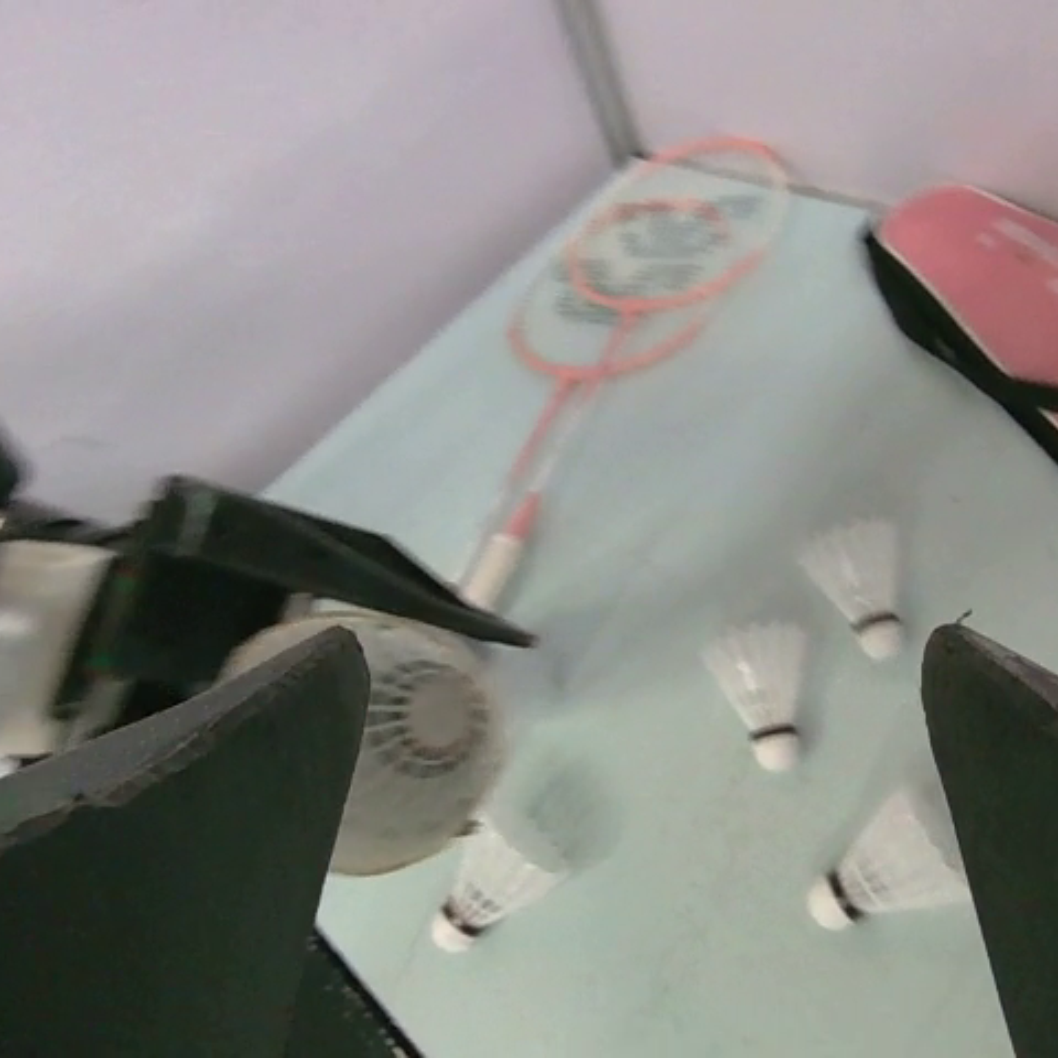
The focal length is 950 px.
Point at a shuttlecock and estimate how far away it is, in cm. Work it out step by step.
Pixel: (754, 655)
Edge pixels: (754, 624), (754, 754)
Size in the image = 754 - 624 = 130 px
Actual size ≈ 7.3 cm
Depth = focal length × actual size / size in the image = 950 × 7.3 / 130 = 53.3 cm
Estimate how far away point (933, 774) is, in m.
0.515
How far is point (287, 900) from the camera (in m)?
0.117
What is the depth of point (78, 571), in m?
0.266
